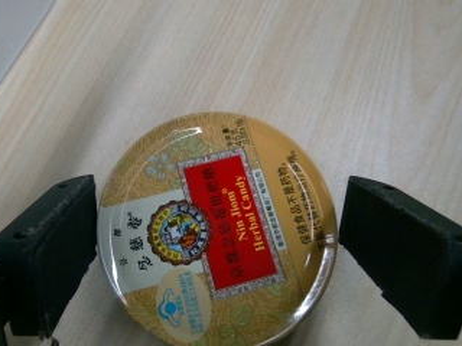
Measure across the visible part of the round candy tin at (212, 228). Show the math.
Physical span ≈ 6.9 cm
Endpoints: (98, 228), (335, 228)
Apparent span = 335 - 98 = 237 px
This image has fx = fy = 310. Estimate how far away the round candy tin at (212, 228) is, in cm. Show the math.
Depth = focal length × physical span / apparent span = 310 × 6.9 / 237 = 9.0 cm
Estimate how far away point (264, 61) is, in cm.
13.4
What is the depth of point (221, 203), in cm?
9.3
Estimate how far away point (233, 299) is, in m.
0.09
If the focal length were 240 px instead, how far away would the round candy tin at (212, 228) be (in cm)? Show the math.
Depth = focal length × physical span / apparent span = 240 × 6.9 / 237 = 7.0 cm
